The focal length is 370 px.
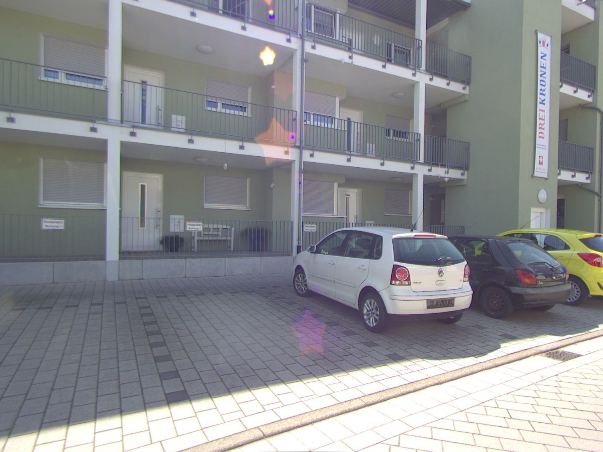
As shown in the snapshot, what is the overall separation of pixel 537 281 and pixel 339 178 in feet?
28.2

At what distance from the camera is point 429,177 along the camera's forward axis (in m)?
14.7

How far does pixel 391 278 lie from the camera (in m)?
5.10

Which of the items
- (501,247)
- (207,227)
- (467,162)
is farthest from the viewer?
(467,162)

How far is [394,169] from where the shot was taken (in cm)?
1284

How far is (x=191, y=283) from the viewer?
786 centimetres

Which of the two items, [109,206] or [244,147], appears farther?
[244,147]

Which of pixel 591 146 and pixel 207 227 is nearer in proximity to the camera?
pixel 207 227

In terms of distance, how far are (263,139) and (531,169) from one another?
358 inches

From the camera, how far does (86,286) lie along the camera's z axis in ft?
23.8

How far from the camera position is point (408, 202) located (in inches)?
623

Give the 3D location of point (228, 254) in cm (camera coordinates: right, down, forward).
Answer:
(-192, 72, 975)

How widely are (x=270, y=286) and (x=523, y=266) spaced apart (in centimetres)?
473

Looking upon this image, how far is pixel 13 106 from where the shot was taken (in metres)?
7.69

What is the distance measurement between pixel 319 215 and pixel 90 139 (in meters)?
7.07

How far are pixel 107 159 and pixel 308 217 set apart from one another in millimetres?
6428

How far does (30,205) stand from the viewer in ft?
30.0

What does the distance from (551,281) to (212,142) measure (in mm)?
7893

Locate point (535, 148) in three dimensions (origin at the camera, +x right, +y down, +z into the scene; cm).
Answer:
(792, -252, 1247)

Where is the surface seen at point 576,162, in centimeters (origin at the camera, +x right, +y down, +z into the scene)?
(1051, -231, 1402)

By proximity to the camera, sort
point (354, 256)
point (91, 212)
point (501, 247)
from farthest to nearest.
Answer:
point (91, 212) → point (501, 247) → point (354, 256)

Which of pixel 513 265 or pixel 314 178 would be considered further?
pixel 314 178

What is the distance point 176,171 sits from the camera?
37.3ft
